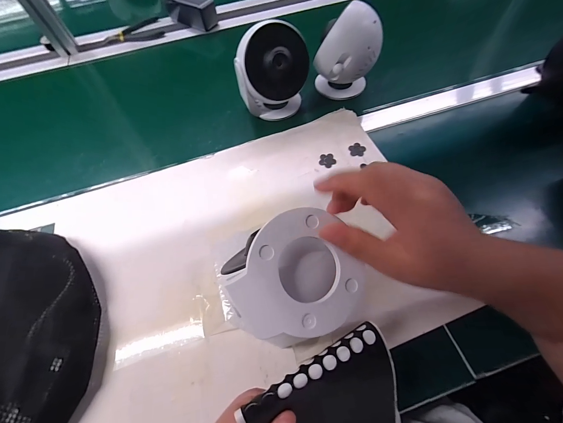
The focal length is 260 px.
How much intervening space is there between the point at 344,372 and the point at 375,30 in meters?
0.476

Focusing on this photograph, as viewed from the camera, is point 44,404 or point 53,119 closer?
point 44,404

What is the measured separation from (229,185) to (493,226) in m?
0.368

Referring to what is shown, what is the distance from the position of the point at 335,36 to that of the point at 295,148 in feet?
0.586

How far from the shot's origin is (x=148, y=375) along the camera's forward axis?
0.278 meters

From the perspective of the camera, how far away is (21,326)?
277mm

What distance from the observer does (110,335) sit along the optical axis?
0.302 metres

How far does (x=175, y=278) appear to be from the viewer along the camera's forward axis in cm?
33.4

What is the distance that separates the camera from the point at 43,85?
2.105 ft

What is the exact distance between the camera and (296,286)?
0.205 metres

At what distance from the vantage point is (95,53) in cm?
63.9

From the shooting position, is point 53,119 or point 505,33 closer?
point 53,119

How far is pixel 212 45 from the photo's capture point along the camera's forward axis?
2.166 feet

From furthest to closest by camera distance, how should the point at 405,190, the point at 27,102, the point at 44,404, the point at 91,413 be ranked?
the point at 27,102 → the point at 91,413 → the point at 44,404 → the point at 405,190

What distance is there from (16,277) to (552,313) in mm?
543

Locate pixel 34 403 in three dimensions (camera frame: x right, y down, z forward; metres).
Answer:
(-0.227, 0.177, 0.242)

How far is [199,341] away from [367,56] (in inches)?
18.46

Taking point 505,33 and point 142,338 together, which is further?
point 505,33

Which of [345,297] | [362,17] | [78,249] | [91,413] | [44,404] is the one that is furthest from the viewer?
[362,17]

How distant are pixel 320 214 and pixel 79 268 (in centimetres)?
31.5

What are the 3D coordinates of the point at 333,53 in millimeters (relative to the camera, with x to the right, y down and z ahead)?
(82, -249, 416)

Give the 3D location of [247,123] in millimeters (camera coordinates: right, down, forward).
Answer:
(-61, -158, 475)

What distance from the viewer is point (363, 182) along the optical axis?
15.6 cm
